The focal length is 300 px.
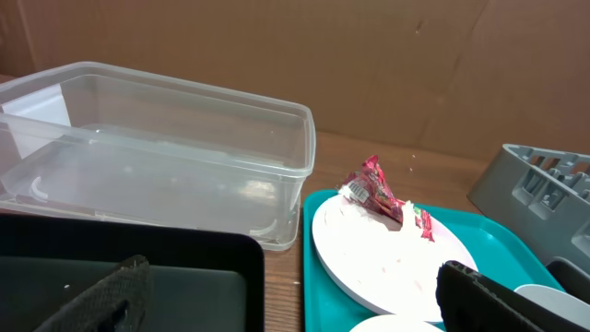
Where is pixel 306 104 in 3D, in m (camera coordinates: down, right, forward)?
(-0.124, 0.021, 0.600)

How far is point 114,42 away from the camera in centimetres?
53.4

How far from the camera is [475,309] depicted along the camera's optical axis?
3.02 inches

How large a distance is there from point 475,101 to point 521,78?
0.091 m

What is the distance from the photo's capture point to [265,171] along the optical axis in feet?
0.864

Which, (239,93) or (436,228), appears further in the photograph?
(239,93)

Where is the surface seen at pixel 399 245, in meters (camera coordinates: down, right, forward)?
(0.095, 0.124, 0.358)

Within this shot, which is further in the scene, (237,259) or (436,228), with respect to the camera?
(436,228)

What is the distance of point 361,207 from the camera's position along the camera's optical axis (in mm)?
391

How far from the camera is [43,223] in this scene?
0.241 m

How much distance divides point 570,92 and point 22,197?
0.901 metres

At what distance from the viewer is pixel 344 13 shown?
0.515m

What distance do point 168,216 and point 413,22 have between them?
50.6 cm

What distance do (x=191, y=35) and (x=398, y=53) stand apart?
1.240ft

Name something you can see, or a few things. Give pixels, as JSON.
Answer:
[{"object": "table", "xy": [369, 152]}]

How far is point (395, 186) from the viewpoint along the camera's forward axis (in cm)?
49.1

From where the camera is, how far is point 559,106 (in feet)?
2.011

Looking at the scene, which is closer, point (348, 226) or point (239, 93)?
point (348, 226)
